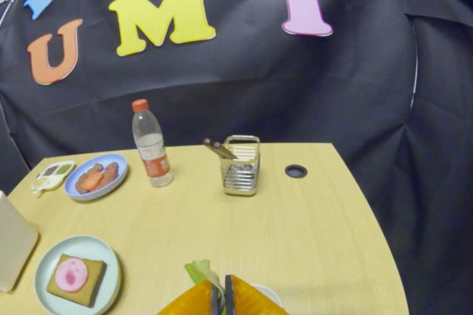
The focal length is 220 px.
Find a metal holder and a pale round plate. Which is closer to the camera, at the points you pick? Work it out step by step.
Metal holder: at (239, 169), depth ≈ 43.5 cm
Pale round plate: at (82, 245), depth ≈ 35.0 cm
Compare the depths: 35.0 < 43.5
Closer: pale round plate
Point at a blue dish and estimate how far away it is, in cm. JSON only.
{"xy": [109, 157], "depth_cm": 61.6}
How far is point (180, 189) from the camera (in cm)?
50.5
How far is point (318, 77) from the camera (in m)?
0.605
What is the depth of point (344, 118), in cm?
68.5
